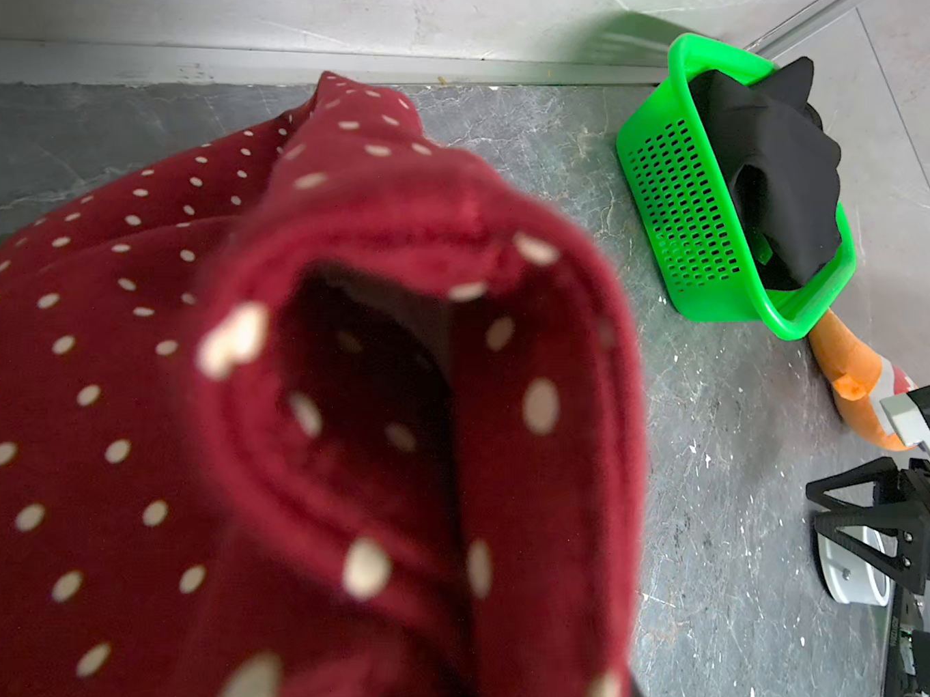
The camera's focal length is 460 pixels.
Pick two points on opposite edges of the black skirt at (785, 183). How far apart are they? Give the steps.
Real span ≈ 18.8 cm
Edge pixels: (754, 84), (815, 274)
Span in pixels = √((815 - 754)² + (274 - 84)²) = 200 px
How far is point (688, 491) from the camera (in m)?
0.380
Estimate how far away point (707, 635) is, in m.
0.348
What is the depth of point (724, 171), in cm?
38.5
